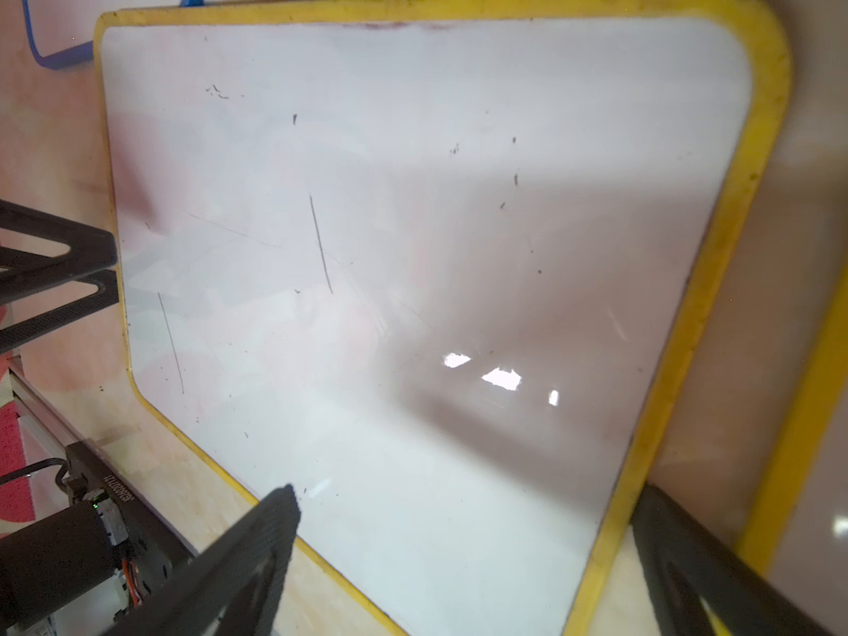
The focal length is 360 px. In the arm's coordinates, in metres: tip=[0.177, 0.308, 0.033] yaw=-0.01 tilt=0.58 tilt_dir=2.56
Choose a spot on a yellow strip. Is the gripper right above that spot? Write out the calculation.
Yellow strip: pixel (775, 506)
Spot straight below the gripper: (498, 463)
Error right in the picture ~ 0.069 m
Error up in the picture ~ 0.010 m (measured parallel to the ground, though from here the point appears below the landing spot)
Picture right, in the arm's axes = (cos(yaw), sin(yaw)) = (cos(-0.01), sin(-0.01)) = (1.000, -0.010)
Picture up, in the arm's axes = (-sin(yaw), cos(yaw)) = (0.010, 1.000)
Move = error right * picture right + error up * picture up = 0.069 * (1.000, -0.010) + 0.010 * (0.010, 1.000) = (0.069, 0.009) m
New position = tip + move = (0.177, 0.308) + (0.069, 0.009) = (0.246, 0.317) m
Distance to move = sqrt(0.069**2 + 0.009**2) = 0.070 m
Lined up (within 0.02 m)? 0.070 >= 0.02, so no
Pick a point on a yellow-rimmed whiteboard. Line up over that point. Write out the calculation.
Yellow-rimmed whiteboard: pixel (432, 215)
Spot straight below the gripper: (498, 463)
Error right in the picture ~ -0.023 m
Error up in the picture ~ 0.075 m
Picture right, in the arm's axes = (cos(yaw), sin(yaw)) = (cos(-0.01), sin(-0.01)) = (1.000, -0.010)
Picture up, in the arm's axes = (-sin(yaw), cos(yaw)) = (0.010, 1.000)
Move = error right * picture right + error up * picture up = -0.023 * (1.000, -0.010) + 0.075 * (0.010, 1.000) = (-0.022, 0.075) m
New position = tip + move = (0.177, 0.308) + (-0.022, 0.075) = (0.155, 0.383) m
Distance to move = sqrt((-0.022)**2 + 0.075**2) = 0.078 m
Lined up to begin with (within 0.02 m)? 0.078 >= 0.02, so no
